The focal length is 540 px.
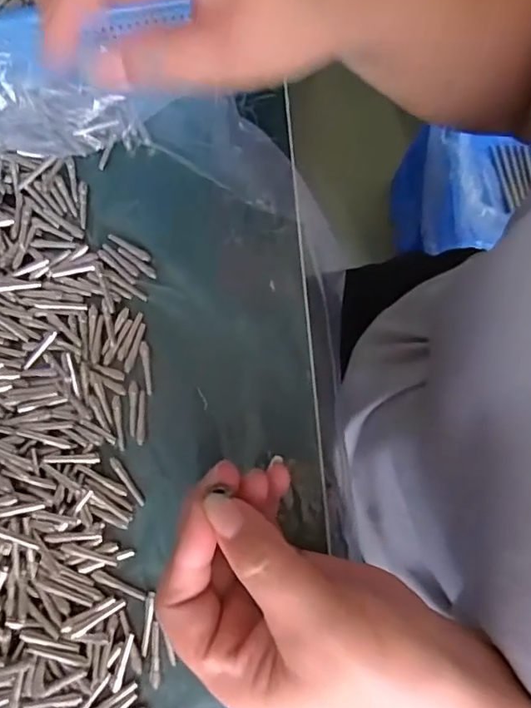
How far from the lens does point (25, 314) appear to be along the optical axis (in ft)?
0.948

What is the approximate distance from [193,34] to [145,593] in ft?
0.830

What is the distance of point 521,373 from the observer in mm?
274

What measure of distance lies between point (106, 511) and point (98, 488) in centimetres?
1.2

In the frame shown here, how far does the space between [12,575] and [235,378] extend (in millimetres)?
152

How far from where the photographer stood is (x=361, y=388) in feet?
1.407

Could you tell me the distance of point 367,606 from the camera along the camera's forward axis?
21.4cm

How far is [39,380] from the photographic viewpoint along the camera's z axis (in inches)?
11.14

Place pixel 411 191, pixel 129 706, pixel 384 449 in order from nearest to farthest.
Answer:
pixel 129 706 < pixel 384 449 < pixel 411 191

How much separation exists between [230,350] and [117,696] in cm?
18.2

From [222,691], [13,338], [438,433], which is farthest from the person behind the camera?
[438,433]

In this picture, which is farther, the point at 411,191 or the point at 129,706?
the point at 411,191

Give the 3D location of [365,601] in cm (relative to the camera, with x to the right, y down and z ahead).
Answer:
(3.6, 9.6, 21.7)

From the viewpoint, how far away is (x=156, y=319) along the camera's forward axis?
0.971ft

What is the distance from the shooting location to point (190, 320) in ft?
0.979

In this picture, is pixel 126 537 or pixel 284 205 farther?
pixel 284 205

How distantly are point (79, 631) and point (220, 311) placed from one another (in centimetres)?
17.9

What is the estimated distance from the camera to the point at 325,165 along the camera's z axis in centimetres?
112.1

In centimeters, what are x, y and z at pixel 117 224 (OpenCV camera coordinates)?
(-8.9, -7.7, 30.6)

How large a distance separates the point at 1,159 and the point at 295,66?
0.193 metres

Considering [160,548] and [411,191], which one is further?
[411,191]

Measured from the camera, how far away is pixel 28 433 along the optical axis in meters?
0.271

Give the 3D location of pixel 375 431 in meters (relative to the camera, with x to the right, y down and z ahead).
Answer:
(0.076, 0.057, 0.410)
